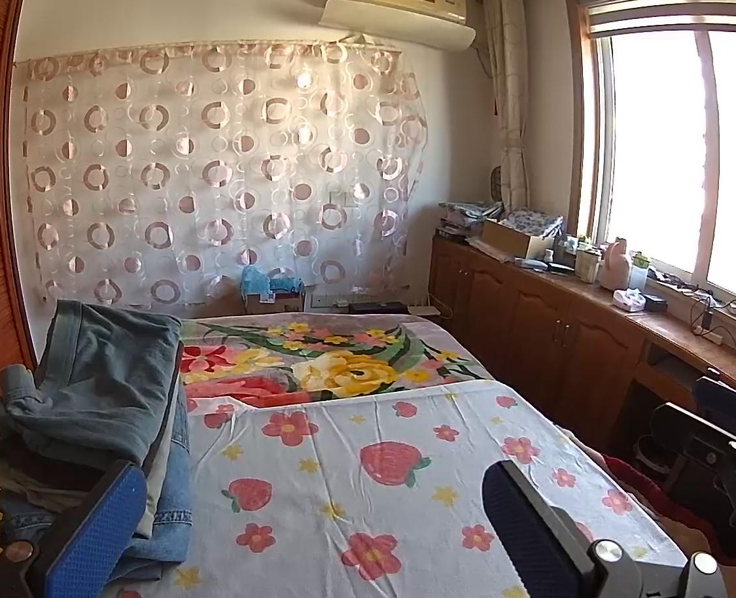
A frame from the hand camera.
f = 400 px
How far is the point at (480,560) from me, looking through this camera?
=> approximately 305 mm
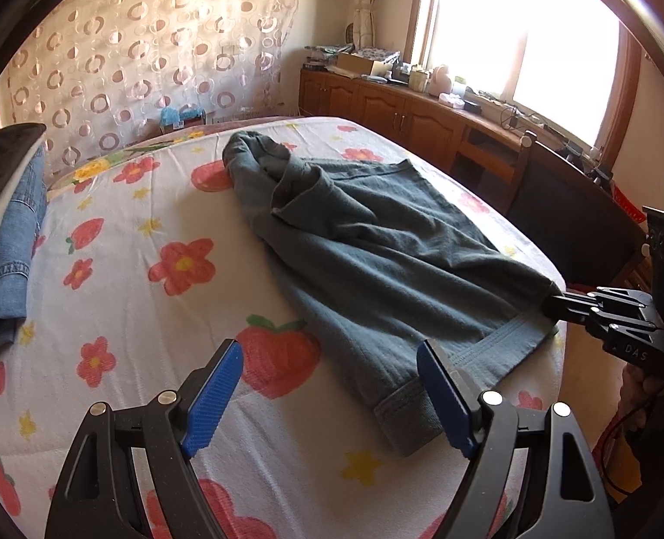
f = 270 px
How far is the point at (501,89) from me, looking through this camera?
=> approximately 1108 mm
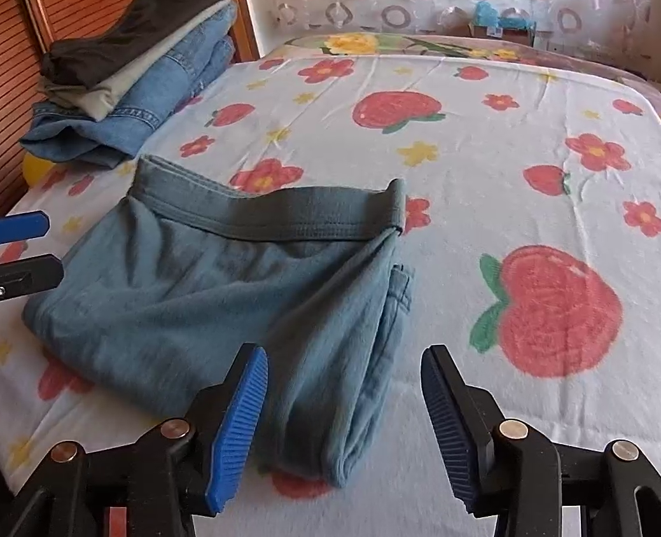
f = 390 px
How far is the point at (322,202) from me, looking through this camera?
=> approximately 231 mm
